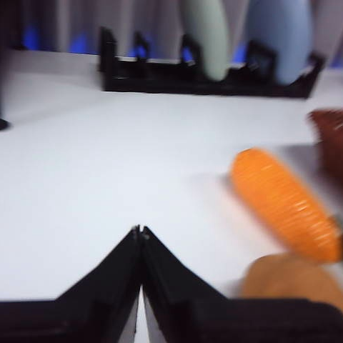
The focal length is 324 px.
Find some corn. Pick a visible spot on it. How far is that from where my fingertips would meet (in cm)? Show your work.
Where the fingertips would meet: pixel (140, 237), depth ≈ 13.3 cm
Corn: pixel (286, 203), depth ≈ 28.4 cm
Forward = object depth - fingertip depth = 28.4 - 13.3 = 15.1 cm
Right of the fingertips ≈ 12.7 cm
Down from the fingertips ≈ 0.0 cm
Distance = √(forward² + right² + down²) = √(15.1² + 12.7² + 0.0²) = 19.7 cm
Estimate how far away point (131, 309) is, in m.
0.11
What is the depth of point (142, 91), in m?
0.56
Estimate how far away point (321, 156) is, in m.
0.40
